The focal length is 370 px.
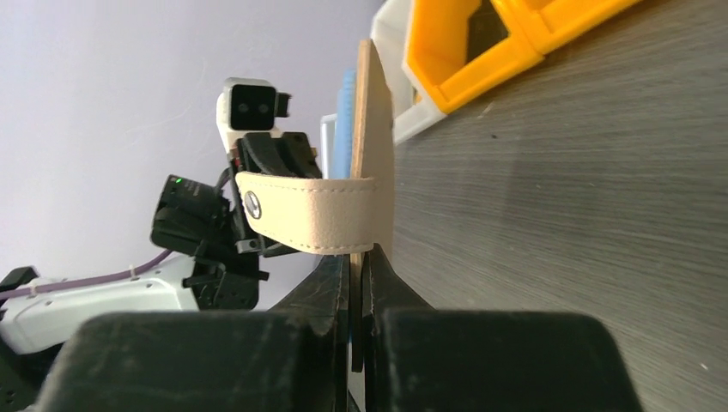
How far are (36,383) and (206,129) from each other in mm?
483

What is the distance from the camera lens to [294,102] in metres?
0.778

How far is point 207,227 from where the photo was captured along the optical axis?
14.20 inches

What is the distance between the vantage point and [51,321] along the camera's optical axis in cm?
35.7

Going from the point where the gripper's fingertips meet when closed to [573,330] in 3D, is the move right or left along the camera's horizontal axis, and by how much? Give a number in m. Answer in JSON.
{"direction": "right", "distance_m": 0.022}

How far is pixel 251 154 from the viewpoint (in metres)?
0.291

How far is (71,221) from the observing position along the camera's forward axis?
66.9 cm

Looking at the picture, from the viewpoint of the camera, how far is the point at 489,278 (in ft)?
1.025

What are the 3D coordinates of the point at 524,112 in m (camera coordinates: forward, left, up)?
(0.318, -0.136, 0.081)

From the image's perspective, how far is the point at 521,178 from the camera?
30.5 centimetres

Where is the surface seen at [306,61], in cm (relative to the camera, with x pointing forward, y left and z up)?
(77.5, 12.6, 30.6)

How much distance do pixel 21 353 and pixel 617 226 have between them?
0.528 meters

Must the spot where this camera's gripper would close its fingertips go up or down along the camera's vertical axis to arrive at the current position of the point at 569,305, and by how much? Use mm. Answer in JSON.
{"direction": "down", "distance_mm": 48}

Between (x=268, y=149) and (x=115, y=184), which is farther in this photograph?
(x=115, y=184)

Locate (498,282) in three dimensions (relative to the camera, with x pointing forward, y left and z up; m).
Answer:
(0.302, -0.108, -0.062)

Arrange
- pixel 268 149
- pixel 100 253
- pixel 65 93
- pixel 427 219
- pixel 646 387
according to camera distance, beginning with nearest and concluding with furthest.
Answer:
pixel 646 387
pixel 268 149
pixel 427 219
pixel 65 93
pixel 100 253

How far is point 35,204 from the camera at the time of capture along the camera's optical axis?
0.648m

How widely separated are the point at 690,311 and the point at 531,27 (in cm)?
20.4

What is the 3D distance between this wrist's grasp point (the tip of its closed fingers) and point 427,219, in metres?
0.279

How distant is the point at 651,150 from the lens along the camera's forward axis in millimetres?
218

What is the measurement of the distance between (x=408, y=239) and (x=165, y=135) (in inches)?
20.99

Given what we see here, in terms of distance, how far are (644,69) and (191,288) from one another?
1.364 ft

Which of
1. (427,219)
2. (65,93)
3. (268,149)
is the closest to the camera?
(268,149)

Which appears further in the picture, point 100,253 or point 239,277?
point 100,253

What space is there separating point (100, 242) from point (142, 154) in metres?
0.181

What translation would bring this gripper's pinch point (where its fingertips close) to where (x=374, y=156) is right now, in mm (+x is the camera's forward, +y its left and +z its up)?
(-25, -6, 34)

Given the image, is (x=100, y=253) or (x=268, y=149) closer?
(x=268, y=149)
